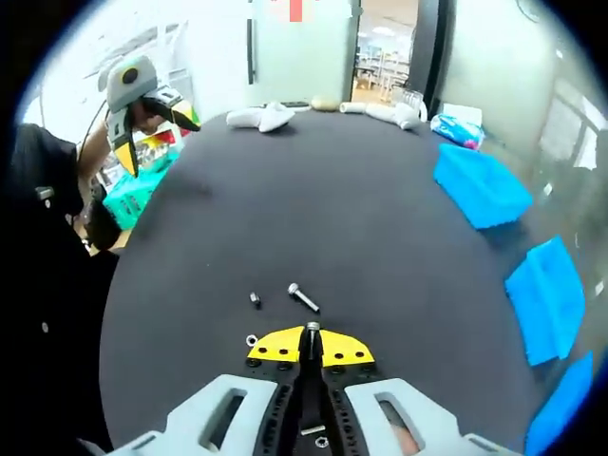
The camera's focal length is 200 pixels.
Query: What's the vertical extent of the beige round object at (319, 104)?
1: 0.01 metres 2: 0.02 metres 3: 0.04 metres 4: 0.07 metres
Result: 2
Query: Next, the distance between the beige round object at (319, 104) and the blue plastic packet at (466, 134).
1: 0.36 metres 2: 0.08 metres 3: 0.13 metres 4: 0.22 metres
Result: 1
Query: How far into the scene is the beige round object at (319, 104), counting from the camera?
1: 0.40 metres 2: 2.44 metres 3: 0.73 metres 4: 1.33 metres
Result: 1
